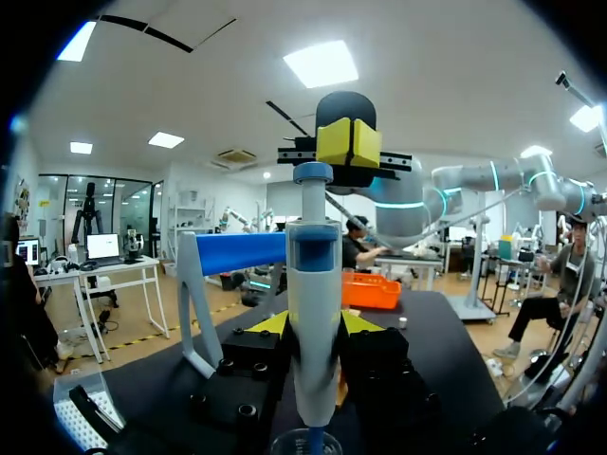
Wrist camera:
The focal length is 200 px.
Question: Which of pixel x=184, y=123 and the pipette at x=313, y=314 is at the front, depth-wise?
[A] pixel x=184, y=123 [B] the pipette at x=313, y=314
Answer: [B] the pipette at x=313, y=314

Question: Determine the distance from pixel x=165, y=136 to the pipette at x=313, y=314.
[A] 2.07 m [B] 3.89 m
Answer: [B] 3.89 m

Question: nearer the camera? pixel x=165, y=136 or pixel x=241, y=235
[A] pixel x=241, y=235 [B] pixel x=165, y=136
Answer: [A] pixel x=241, y=235

Question: Pixel x=284, y=92 — depth?
[A] 3.03 m [B] 1.92 m
Answer: [B] 1.92 m

